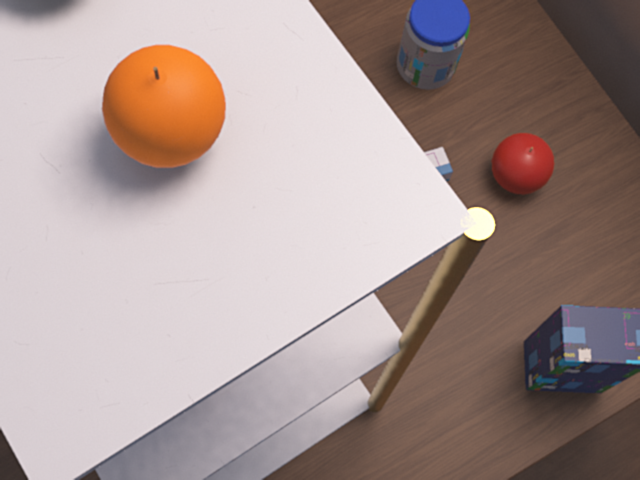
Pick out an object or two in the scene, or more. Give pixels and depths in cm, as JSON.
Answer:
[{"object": "box", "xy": [583, 349], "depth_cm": 101.3}]

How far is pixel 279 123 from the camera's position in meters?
0.58

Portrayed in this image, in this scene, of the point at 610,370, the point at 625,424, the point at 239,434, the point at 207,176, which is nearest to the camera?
the point at 207,176

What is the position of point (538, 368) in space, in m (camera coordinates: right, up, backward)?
(0.265, -0.156, -1.111)

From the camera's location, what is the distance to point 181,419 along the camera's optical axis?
2.688 feet

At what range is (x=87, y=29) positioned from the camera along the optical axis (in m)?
0.59

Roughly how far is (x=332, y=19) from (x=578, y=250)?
48.5 centimetres

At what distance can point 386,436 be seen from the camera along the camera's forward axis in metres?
1.14

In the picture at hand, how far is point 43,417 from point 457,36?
33.37 inches

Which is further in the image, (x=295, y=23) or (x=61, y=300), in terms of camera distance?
(x=295, y=23)

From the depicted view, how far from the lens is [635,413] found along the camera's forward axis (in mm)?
2060

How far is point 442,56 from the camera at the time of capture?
4.011ft

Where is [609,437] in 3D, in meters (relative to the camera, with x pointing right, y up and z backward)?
(0.645, -0.440, -2.039)

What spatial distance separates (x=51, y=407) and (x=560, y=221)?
0.89 m

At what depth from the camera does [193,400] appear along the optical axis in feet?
1.69

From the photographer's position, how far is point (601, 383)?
1112mm

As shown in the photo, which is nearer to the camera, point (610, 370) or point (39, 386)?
point (39, 386)

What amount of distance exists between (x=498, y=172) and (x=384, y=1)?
13.03 inches
